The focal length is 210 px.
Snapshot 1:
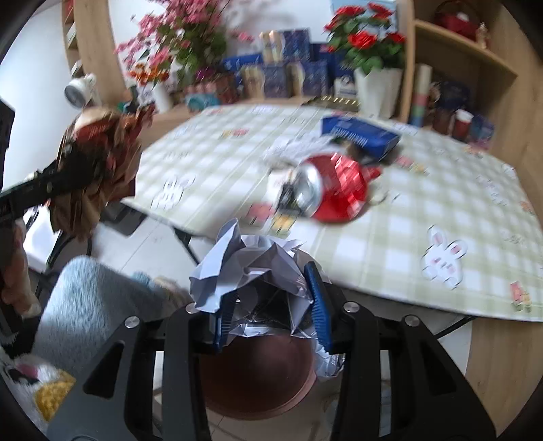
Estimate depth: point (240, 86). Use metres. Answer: 0.901 meters.
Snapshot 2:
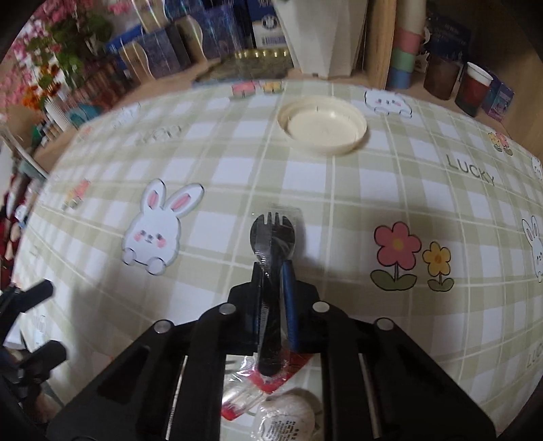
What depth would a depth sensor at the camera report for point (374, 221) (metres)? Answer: 0.147 meters.
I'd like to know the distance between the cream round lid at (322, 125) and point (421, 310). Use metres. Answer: 0.196 meters.
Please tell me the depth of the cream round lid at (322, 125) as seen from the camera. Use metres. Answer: 0.203 meters.
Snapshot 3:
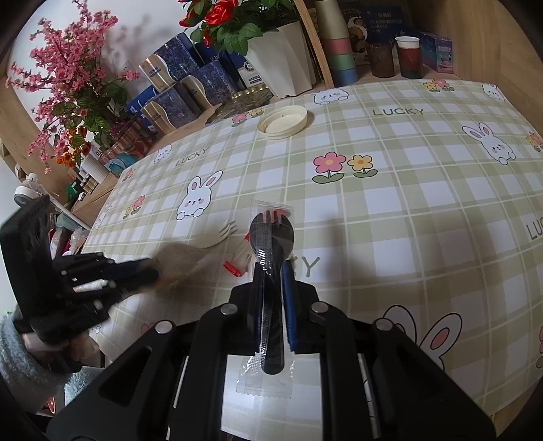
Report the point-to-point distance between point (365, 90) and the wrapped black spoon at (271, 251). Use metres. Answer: 0.389 meters.
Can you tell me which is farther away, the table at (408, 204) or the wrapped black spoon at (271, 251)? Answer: The table.
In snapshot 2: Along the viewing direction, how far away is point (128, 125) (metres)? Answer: 0.284 meters.
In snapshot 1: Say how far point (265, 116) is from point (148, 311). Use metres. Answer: 0.632 meters.
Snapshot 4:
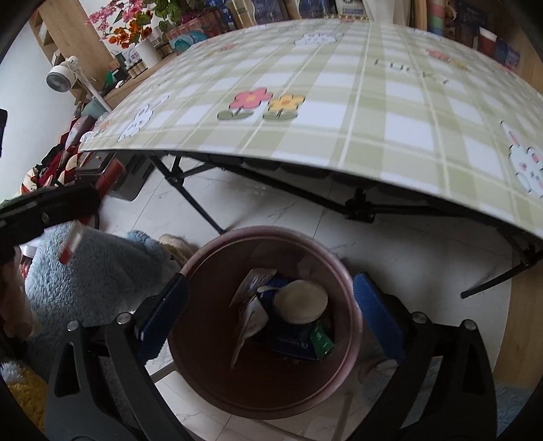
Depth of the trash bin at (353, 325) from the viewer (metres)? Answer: 0.200 meters.
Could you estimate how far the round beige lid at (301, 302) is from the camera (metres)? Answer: 0.372 meters.
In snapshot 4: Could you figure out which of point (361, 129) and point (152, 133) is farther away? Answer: Point (152, 133).
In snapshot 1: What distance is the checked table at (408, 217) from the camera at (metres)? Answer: 0.268 meters.
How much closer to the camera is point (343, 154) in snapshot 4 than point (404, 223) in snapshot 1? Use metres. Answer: 0.149 meters.
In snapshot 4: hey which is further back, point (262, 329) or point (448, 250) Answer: Point (448, 250).
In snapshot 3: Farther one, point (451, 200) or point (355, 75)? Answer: Point (355, 75).
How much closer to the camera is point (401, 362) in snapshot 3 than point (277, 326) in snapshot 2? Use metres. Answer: 0.046 meters.
